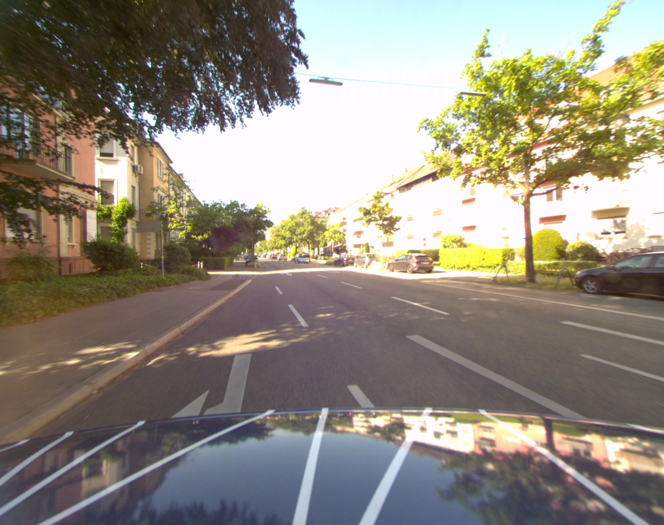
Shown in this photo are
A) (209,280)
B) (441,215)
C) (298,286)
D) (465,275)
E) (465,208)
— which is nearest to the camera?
(298,286)

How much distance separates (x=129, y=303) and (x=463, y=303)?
10.7 meters

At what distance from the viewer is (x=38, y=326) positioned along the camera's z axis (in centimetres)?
681

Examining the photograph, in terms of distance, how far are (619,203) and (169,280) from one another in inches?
1061

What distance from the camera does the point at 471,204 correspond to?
33611 mm

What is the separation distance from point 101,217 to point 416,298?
25276 mm

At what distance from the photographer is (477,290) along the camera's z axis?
12.6 metres

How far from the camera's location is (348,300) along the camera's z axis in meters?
10.3

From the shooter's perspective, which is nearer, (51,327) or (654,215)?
(51,327)

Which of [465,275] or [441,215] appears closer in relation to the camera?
[465,275]

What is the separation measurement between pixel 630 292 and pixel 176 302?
14550 mm

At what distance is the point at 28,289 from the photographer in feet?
29.9

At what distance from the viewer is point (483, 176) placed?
15539mm

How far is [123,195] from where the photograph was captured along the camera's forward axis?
79.4 ft

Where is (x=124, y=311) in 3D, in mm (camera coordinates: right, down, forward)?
(-5906, 1390, 8596)

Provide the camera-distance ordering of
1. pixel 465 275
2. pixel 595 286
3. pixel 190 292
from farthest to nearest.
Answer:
pixel 465 275, pixel 190 292, pixel 595 286

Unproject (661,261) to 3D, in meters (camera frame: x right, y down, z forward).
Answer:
(9.67, -0.03, 9.19)

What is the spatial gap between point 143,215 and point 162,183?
195 inches

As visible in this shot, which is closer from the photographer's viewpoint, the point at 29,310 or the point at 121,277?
the point at 29,310

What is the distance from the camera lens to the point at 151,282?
40.8 ft

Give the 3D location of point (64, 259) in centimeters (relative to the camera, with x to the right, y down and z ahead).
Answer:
(-1299, -15, 1456)

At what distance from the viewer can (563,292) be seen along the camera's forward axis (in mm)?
11892

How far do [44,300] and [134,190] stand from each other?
22437 millimetres
